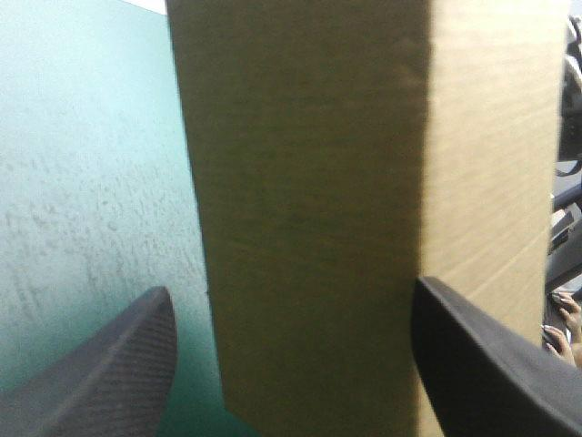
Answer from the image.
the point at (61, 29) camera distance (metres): 0.52
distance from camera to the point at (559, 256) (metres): 1.10
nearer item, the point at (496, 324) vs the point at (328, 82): point at (496, 324)
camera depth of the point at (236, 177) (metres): 0.15
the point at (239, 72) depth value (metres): 0.14
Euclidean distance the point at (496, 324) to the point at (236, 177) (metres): 0.09
